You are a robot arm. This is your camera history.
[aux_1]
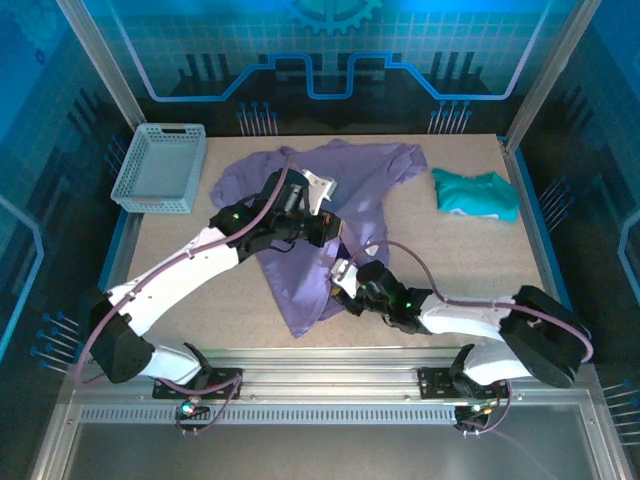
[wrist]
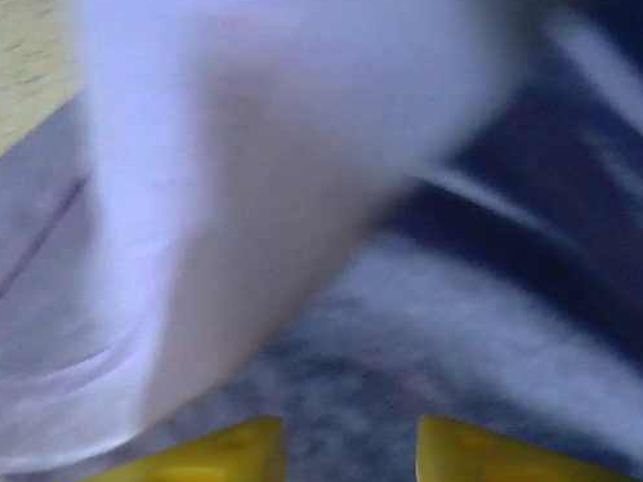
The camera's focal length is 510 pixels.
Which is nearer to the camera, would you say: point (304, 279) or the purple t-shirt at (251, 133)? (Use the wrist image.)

point (304, 279)

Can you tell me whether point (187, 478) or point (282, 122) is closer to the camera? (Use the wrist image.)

point (187, 478)

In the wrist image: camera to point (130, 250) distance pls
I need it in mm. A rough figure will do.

172

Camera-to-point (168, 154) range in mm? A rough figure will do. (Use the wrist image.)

190

